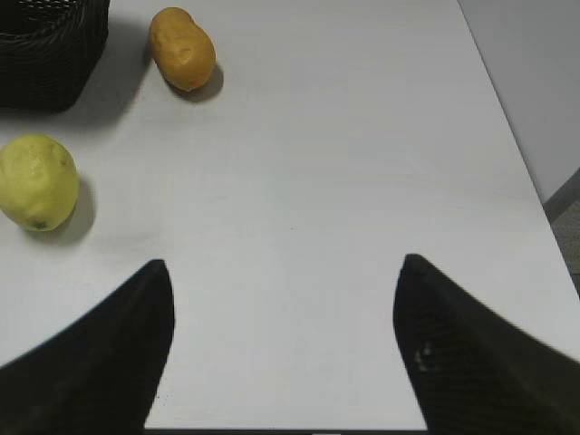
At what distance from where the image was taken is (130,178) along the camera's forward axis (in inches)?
17.51

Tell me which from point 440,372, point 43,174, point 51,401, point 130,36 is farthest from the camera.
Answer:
point 130,36

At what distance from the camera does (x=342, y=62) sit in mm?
569

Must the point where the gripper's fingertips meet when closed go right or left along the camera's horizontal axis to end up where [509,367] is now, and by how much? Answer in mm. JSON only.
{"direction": "right", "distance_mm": 36}

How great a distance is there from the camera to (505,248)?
15.91 inches

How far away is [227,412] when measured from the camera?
0.32 metres

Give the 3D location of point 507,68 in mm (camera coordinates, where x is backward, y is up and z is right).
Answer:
(-537, 159, 258)

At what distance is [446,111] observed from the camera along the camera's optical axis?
51.8 centimetres

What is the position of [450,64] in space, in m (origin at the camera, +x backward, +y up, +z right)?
(-0.577, 0.176, 0.205)

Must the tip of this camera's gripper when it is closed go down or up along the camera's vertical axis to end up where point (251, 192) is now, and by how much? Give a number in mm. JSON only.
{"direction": "up", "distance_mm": 34}

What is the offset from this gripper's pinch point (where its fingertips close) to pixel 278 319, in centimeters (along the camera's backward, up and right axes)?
(-23.7, -7.0, -1.0)

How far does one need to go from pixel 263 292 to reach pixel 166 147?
0.20 meters

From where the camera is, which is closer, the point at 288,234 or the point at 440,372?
the point at 440,372

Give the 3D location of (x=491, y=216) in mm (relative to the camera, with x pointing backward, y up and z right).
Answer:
(-427, -14, 191)

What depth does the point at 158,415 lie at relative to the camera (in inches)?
12.61

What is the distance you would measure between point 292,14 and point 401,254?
406 millimetres

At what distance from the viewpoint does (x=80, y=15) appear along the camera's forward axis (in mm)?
443

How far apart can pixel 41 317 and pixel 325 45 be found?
45.0 centimetres

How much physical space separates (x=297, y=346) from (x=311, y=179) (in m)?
0.17

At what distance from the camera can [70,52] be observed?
0.45 m

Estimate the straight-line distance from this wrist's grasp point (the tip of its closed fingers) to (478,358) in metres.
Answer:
0.05

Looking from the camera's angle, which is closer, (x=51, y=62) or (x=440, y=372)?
(x=440, y=372)

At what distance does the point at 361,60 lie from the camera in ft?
1.88

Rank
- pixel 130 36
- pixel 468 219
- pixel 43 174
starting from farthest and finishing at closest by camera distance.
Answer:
pixel 130 36 → pixel 468 219 → pixel 43 174

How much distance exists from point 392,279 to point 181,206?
0.21 metres

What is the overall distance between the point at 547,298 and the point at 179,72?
41.8 cm

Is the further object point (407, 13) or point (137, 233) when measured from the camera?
point (407, 13)
